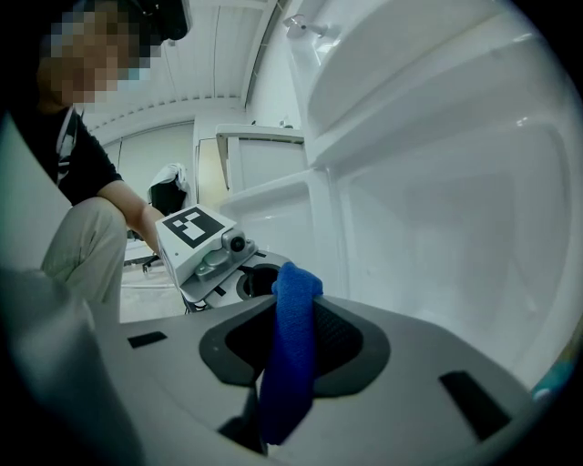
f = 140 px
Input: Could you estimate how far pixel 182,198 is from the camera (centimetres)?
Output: approximately 142.6 cm
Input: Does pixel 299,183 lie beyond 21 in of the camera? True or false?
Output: false
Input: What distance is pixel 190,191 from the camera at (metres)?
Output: approximately 1.487 m
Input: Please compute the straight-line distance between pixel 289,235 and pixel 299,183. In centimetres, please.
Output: approximately 10.7 cm
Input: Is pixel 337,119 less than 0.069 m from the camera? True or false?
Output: false
